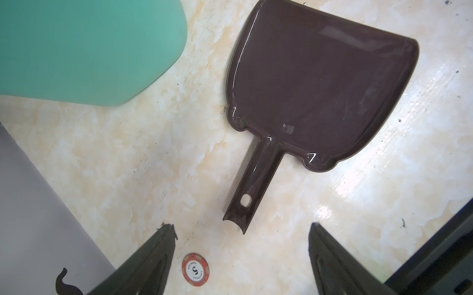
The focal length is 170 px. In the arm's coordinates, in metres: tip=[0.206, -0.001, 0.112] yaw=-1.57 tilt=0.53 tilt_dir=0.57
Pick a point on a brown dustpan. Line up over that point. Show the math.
Brown dustpan: pixel (319, 84)
Where the gripper would land: (263, 186)
Offset right in the picture ≈ 0.059 m
Offset up in the picture ≈ 0.104 m
Picture right, in the arm's axes = (cos(yaw), sin(yaw)) = (cos(-1.57), sin(-1.57)) = (0.001, -1.000)
Picture up, in the arm's axes = (-sin(yaw), cos(yaw)) = (1.000, 0.001)
Move = offset right × picture right + offset up × picture up = 0.059 × (0.001, -1.000) + 0.104 × (1.000, 0.001) = (0.104, -0.059) m
Goal = tip + move = (0.206, -0.001) + (0.104, -0.059) = (0.310, -0.060) m
Length of the move = √(0.104² + (-0.059)²) = 0.120 m
Already lined up (within 0.02 m)? 0.120 ≥ 0.02, so no
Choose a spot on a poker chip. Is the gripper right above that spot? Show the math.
Poker chip: pixel (196, 269)
Where the gripper would land: (263, 186)
Offset right in the picture ≈ -0.091 m
Offset up in the picture ≈ -0.115 m
Picture right, in the arm's axes = (cos(yaw), sin(yaw)) = (cos(-1.57), sin(-1.57)) = (0.001, -1.000)
Picture up, in the arm's axes = (-sin(yaw), cos(yaw)) = (1.000, 0.001)
Move = offset right × picture right + offset up × picture up = -0.091 × (0.001, -1.000) + (-0.115) × (1.000, 0.001) = (-0.115, 0.091) m
Goal = tip + move = (0.206, -0.001) + (-0.115, 0.091) = (0.091, 0.090) m
Length of the move = √((-0.115)² + 0.091²) = 0.147 m
Lined up (within 0.02 m)? 0.147 ≥ 0.02, so no
